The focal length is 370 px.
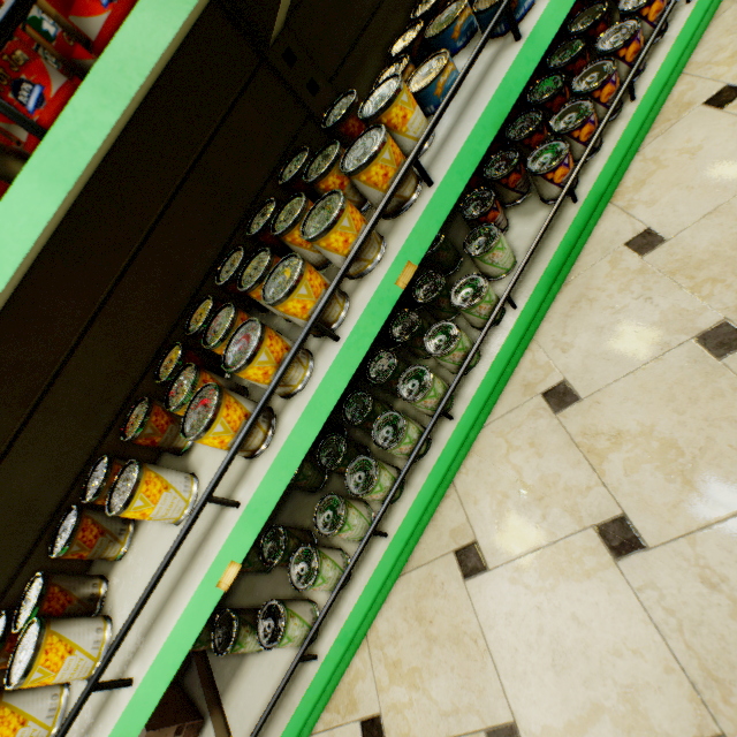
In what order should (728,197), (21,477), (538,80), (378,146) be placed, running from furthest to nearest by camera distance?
(538,80) > (728,197) > (21,477) > (378,146)

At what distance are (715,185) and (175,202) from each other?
1735 mm

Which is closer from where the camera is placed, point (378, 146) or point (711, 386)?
point (378, 146)

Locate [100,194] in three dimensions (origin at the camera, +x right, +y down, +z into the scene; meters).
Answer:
(-0.72, -0.47, 0.99)

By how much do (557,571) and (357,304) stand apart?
3.08 ft

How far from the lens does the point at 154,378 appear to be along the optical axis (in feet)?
3.76

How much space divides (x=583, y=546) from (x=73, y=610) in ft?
4.75

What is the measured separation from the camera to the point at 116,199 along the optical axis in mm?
1016

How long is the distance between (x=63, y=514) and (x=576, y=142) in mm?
2163

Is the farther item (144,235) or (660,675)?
(144,235)

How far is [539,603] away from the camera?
3.43 feet

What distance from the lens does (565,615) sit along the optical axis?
998 millimetres

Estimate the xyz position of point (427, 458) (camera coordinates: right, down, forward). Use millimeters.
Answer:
(209, 319, 1299)

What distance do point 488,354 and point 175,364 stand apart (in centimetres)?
103

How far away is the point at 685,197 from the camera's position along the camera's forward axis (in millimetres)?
1269

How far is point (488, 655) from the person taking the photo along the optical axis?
1.07 m

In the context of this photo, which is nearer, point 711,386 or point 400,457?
point 711,386

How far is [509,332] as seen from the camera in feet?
4.29

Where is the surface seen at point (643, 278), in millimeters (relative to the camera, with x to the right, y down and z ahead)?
(927, -305, 1244)

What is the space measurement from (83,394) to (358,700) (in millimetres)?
1336

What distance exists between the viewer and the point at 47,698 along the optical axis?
0.96 metres

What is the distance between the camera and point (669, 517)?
0.95 m

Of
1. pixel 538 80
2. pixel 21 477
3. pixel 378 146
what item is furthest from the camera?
pixel 538 80
